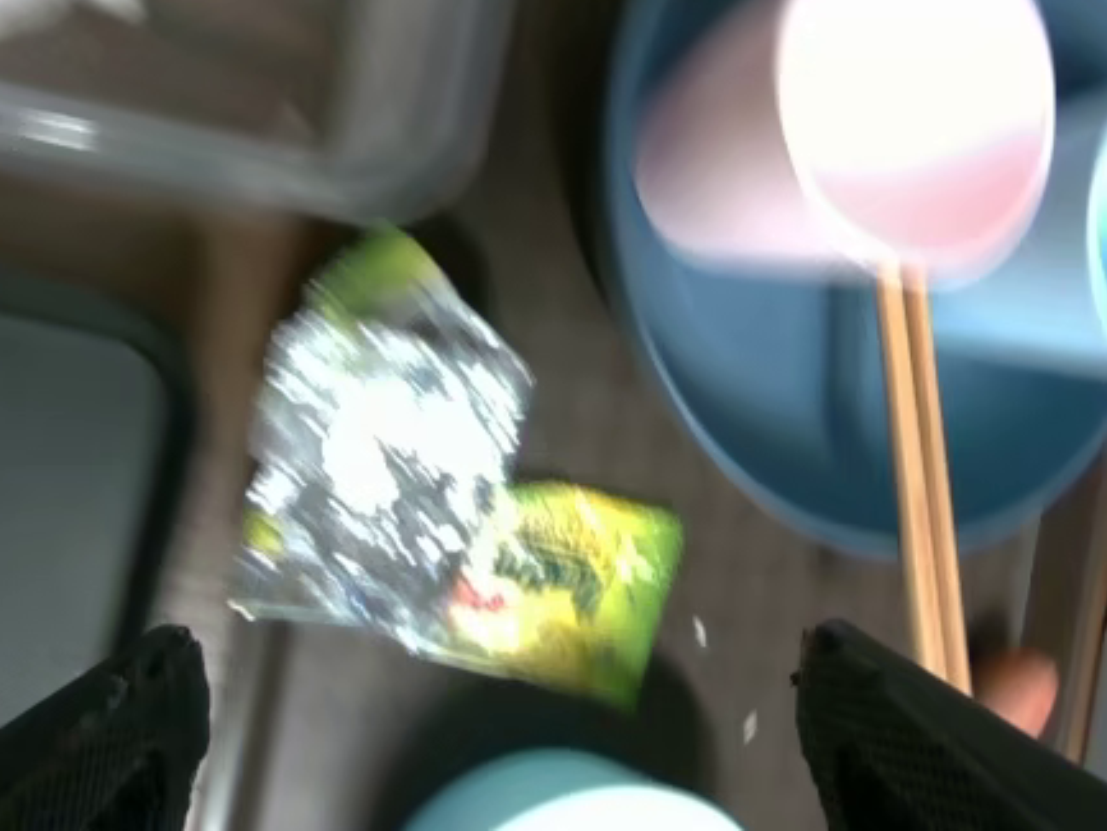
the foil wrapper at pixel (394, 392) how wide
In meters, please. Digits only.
0.06
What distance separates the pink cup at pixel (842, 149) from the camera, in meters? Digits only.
0.18
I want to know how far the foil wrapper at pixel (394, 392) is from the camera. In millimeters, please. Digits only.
198
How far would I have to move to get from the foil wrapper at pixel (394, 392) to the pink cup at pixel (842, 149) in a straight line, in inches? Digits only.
5
